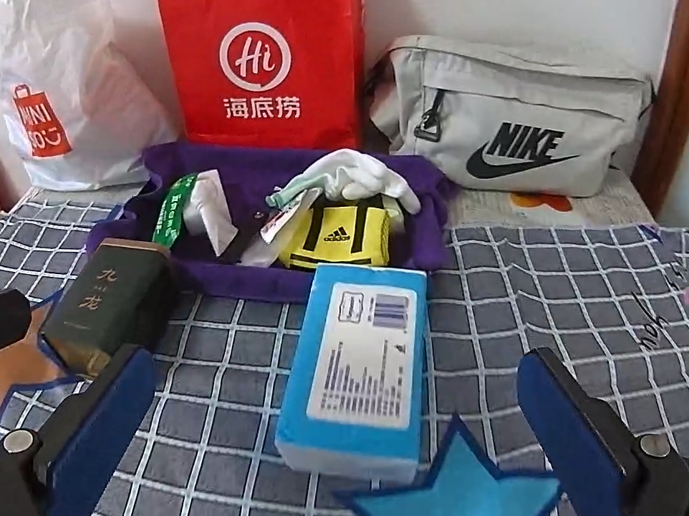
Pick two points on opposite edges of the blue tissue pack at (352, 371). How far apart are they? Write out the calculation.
True size ≈ 9.1 cm
Edge pixels: (290, 366), (426, 379)
Size in pixels = √((426 - 290)² + (379 - 366)²) = 137 px
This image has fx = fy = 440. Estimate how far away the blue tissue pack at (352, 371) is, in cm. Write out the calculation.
Distance from the camera = focal length × true size / size in pixels = 440 × 9.1 / 137 = 29.2 cm
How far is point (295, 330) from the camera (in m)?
0.375
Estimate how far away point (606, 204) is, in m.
0.513
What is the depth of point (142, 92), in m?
0.515
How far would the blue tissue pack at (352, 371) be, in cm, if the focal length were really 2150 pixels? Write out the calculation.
Distance from the camera = focal length × true size / size in pixels = 2150 × 9.1 / 137 = 142.8 cm
